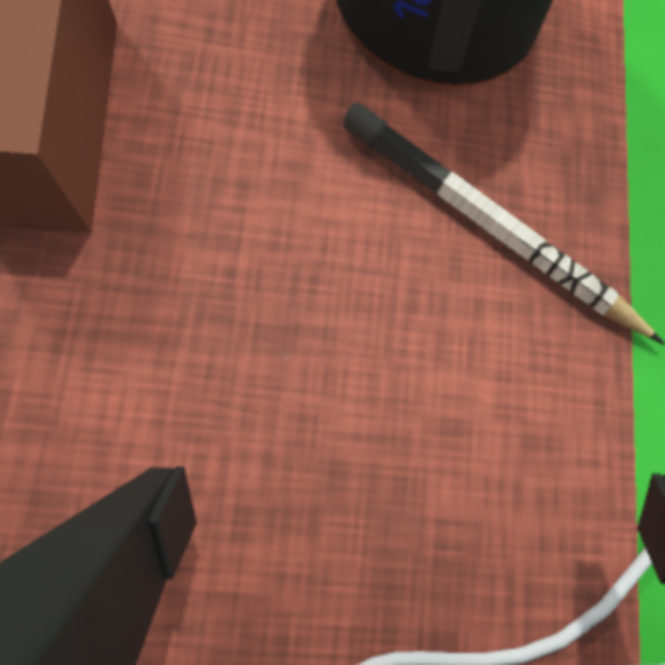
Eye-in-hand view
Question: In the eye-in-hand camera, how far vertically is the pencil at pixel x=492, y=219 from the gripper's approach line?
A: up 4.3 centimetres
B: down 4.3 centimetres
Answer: A

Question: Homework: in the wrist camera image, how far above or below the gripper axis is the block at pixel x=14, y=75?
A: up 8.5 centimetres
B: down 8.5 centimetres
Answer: A

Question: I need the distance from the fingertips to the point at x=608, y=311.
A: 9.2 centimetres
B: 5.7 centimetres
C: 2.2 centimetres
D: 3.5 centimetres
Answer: A

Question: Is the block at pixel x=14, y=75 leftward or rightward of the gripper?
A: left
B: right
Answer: A

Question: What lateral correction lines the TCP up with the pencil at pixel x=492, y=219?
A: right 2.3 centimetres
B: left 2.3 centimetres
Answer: A

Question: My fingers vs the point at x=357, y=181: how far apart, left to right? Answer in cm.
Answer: left 2.0 centimetres

